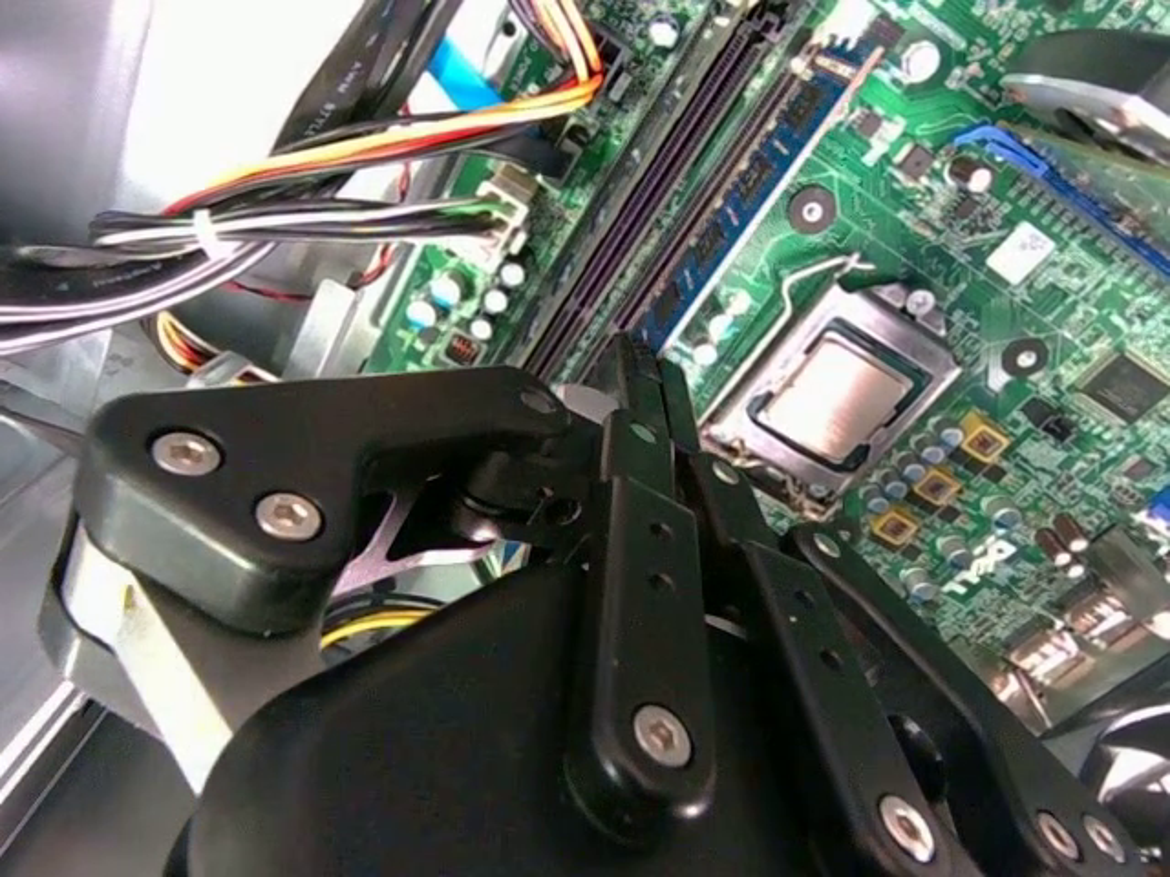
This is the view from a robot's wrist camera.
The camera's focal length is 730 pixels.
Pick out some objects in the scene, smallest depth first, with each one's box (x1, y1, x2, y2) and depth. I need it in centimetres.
1. blue RAM stick: [952, 124, 1170, 280]; 15.6 cm
2. blue RAM stick: [638, 40, 881, 351]; 16.2 cm
3. green motherboard: [369, 0, 1170, 731]; 19.2 cm

